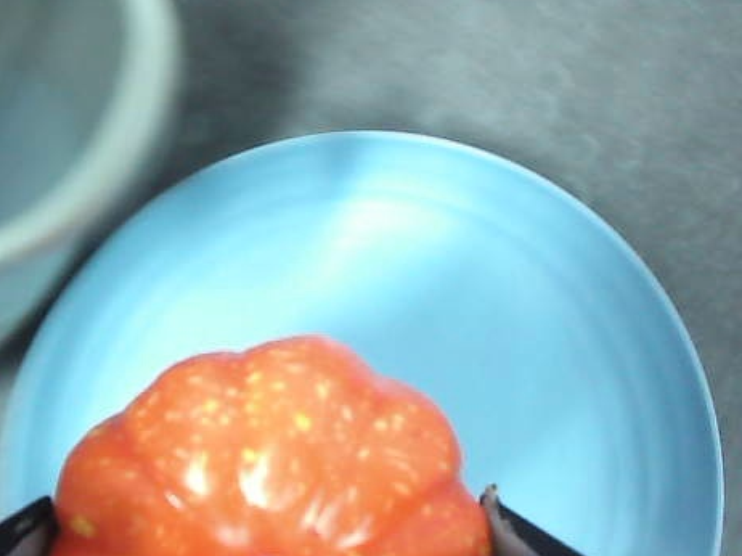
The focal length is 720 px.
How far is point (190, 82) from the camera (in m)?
0.243
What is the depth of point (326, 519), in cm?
10.4
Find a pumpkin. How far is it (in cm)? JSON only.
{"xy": [269, 542], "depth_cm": 10.3}
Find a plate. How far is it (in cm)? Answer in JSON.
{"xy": [511, 283], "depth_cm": 23.3}
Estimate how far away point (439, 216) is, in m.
0.230
